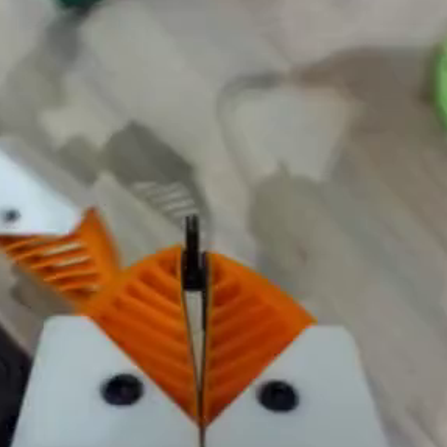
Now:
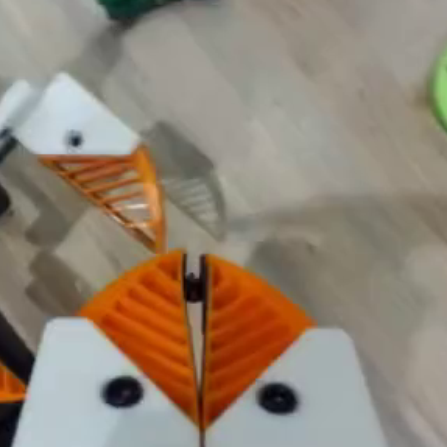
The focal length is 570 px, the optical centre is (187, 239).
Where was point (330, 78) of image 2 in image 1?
[320, 70]
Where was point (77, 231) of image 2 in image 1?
hidden
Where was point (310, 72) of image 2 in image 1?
[297, 63]
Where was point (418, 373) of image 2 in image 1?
[414, 387]
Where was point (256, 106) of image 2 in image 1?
[235, 104]
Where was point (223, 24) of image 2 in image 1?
[194, 7]
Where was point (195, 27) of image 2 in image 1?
[163, 12]
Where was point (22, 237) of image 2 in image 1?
out of view
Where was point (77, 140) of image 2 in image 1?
[12, 215]
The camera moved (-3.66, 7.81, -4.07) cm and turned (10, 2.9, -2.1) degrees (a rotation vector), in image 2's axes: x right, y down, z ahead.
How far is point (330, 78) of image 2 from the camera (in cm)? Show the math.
In image 1: (320, 70)
Lens distortion: small
With the camera's turn undone = (320, 70) rotated by (-10, -2.9, 2.1) degrees = (290, 179)
Shift in y = 179 - 78 = 101 px
Pixels from centre = 179 - 239 = -60 px
Depth = (focal length * move down - pixels from centre * move ahead) / shift = (570 * 7.81 - (-60) * (-4.07)) / 101 = (4451.7 - 244.2) / 101 = 4207.5 / 101 = 41.7 cm
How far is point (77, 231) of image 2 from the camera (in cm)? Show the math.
In image 1: hidden, so can't triangulate
Estimated depth: about 46.5 cm
